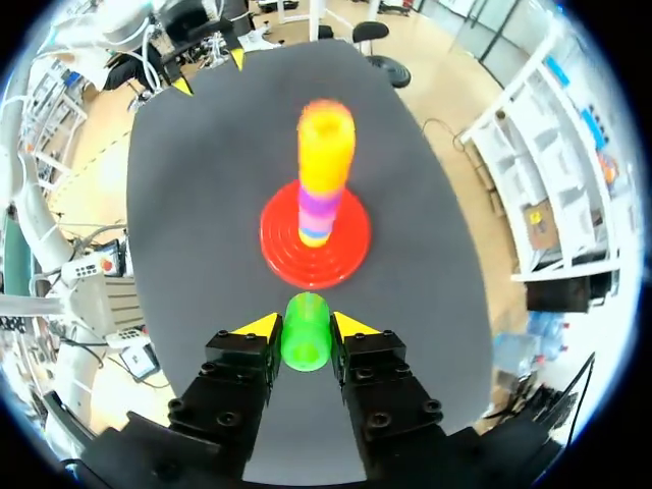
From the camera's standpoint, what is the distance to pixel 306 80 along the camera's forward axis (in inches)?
15.88

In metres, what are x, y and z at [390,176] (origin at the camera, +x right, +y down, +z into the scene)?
(0.139, -0.112, 0.364)

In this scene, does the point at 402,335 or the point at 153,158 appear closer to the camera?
the point at 402,335

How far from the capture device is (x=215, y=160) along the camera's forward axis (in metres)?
0.37

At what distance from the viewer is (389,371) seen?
70 millimetres

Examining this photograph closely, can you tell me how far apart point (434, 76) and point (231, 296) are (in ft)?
7.32

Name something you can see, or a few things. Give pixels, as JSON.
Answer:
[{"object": "green cylinder", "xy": [304, 330]}]

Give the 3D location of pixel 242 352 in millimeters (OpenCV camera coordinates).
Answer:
(-28, 45, 72)

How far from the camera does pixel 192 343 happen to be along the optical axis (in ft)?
1.02

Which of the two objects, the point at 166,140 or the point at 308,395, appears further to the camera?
the point at 166,140

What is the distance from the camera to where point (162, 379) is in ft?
2.96

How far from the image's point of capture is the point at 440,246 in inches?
13.55

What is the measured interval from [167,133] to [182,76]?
0.707 feet

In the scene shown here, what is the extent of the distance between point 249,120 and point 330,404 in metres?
0.57

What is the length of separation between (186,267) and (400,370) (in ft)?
1.22

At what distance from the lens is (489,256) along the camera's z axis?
42.46 inches

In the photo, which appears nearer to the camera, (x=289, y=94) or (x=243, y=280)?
(x=243, y=280)

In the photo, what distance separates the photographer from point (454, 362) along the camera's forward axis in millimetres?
307
